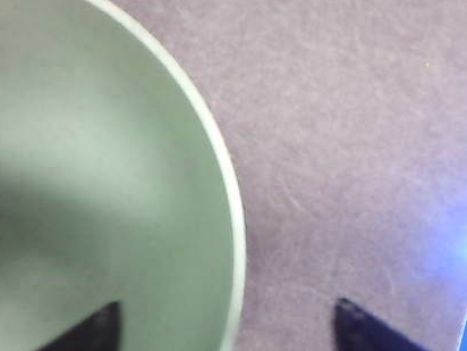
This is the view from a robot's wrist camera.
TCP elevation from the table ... 4.8 inches.
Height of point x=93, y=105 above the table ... 2.8 inches.
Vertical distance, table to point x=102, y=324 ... 5.7 inches.
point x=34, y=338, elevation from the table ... 0.7 inches.
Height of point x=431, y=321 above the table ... 0.0 inches.
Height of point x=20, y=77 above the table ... 2.8 inches.
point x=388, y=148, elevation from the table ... 0.0 inches.
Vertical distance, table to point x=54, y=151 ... 1.7 inches.
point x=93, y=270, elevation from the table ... 0.9 inches.
